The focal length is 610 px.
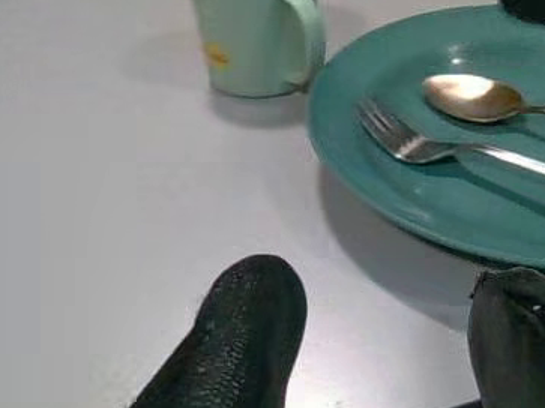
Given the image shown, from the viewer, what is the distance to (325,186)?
0.304 m

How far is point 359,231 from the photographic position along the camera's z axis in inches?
10.89

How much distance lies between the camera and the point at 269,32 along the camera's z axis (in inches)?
13.72

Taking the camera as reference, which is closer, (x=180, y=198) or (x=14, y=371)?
(x=14, y=371)

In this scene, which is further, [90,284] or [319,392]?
[90,284]

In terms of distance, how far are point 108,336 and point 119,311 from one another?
1.3 cm

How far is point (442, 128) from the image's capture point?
318mm

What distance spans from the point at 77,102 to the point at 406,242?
23.8 cm

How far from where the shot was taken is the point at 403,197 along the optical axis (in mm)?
277

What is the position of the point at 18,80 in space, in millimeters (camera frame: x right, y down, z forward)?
(-169, -82, 433)

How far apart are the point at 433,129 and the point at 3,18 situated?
373mm

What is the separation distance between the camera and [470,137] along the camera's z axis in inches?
12.23

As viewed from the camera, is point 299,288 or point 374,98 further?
point 374,98

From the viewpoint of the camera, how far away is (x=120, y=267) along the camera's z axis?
0.935ft

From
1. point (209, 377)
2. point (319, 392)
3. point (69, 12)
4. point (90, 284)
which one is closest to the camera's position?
point (209, 377)

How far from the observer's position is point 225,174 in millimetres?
324

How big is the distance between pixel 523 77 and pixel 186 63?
0.216m

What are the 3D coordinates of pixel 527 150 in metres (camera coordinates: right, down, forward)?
(0.128, -0.027, 0.297)

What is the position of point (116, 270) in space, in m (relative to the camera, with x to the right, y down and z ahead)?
(-0.070, 0.030, 0.284)

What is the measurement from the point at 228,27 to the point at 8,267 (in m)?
0.172

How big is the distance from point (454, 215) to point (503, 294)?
0.190 metres

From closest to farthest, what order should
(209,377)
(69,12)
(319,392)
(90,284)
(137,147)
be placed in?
1. (209,377)
2. (319,392)
3. (90,284)
4. (137,147)
5. (69,12)

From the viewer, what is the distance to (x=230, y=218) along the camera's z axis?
299 mm
